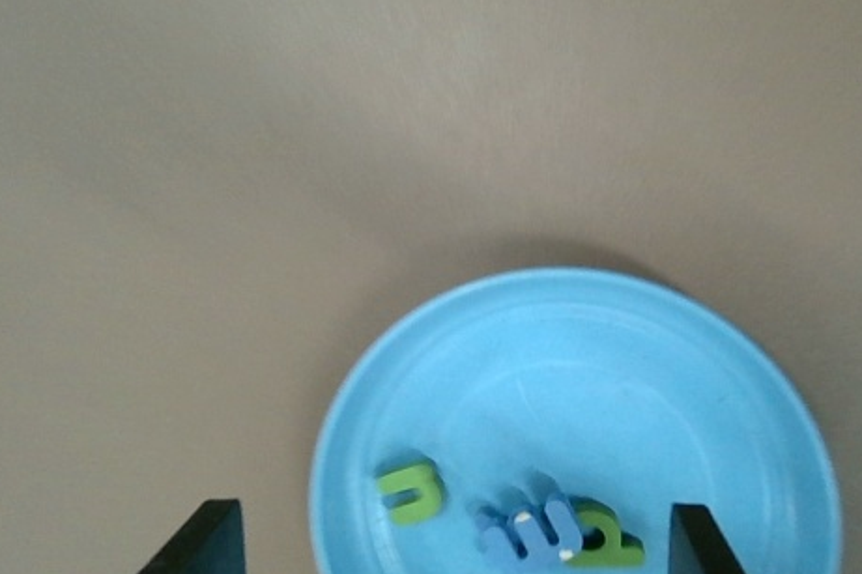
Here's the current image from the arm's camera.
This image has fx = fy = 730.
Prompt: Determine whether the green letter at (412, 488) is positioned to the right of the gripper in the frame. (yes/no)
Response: no

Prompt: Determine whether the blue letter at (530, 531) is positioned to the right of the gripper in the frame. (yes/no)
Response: yes

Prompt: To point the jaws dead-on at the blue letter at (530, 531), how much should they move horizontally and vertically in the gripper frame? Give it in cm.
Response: 2.1 cm right, 5.1 cm down

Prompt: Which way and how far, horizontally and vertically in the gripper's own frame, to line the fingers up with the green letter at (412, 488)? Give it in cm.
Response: 2.7 cm left, 4.0 cm down

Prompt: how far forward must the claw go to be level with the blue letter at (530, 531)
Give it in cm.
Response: 11.5 cm

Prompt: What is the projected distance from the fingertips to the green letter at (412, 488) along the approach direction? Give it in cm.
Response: 13.1 cm

